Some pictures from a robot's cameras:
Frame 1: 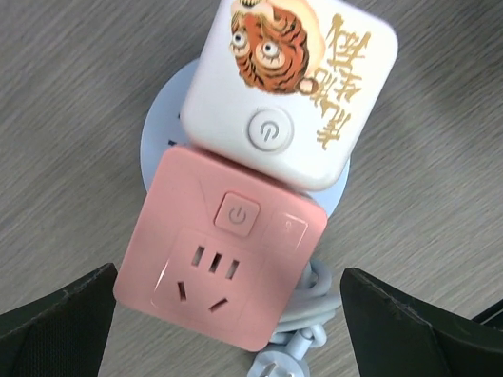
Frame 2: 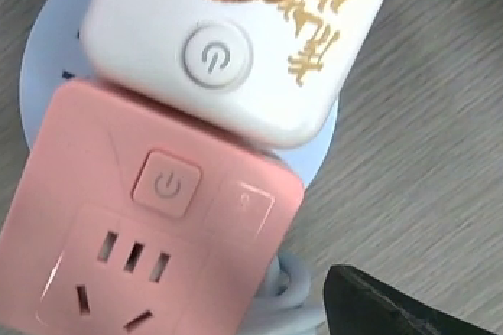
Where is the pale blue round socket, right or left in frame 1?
left
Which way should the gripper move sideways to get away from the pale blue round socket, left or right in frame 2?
right
